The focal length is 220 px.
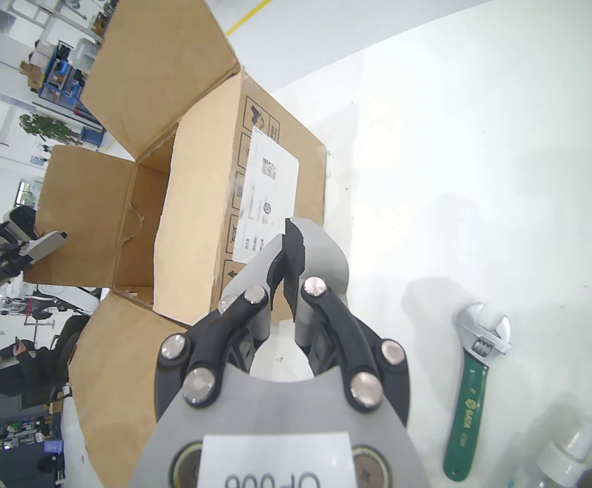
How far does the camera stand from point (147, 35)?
189 millimetres

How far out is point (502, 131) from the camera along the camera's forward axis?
187 mm

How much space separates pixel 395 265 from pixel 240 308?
20.3 cm

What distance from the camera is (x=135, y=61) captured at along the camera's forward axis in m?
0.215

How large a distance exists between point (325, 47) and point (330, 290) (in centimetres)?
160.7

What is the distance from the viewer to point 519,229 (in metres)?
0.170

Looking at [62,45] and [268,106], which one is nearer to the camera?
[268,106]

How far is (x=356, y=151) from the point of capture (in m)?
0.283

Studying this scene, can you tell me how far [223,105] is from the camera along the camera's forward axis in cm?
19.1

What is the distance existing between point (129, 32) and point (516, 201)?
0.387m

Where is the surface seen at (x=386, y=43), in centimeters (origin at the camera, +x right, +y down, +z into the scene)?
(13.4, -25.6, 27.9)

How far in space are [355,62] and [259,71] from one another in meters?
1.636

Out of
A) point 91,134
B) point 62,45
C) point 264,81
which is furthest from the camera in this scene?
point 91,134

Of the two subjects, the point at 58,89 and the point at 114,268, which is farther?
the point at 58,89

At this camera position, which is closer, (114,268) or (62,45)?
(114,268)

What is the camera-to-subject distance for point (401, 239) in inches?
9.15

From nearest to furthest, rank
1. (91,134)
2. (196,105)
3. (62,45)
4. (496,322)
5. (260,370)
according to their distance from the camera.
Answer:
(496,322) < (196,105) < (260,370) < (62,45) < (91,134)

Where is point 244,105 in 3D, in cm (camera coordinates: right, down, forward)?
(-3.6, -10.7, 18.3)

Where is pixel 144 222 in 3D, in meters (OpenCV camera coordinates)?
(-0.223, -0.016, 0.339)

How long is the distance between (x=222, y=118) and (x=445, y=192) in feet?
0.733

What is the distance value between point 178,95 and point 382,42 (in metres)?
0.277

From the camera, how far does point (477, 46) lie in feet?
0.681

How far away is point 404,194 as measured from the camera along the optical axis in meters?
0.237
